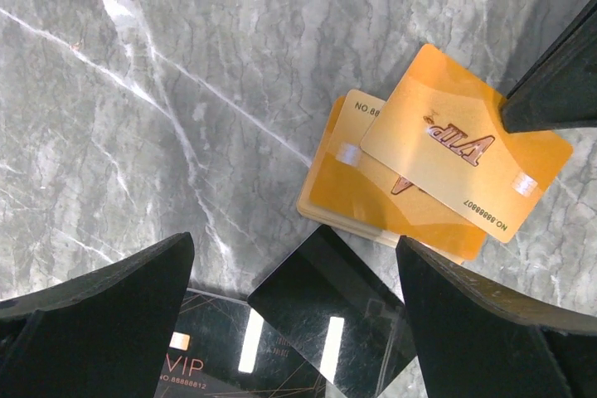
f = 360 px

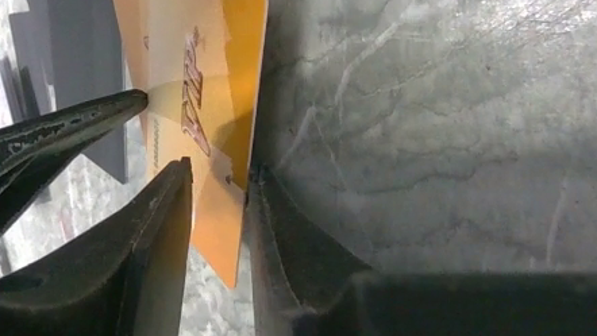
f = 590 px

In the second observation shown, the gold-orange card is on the left.
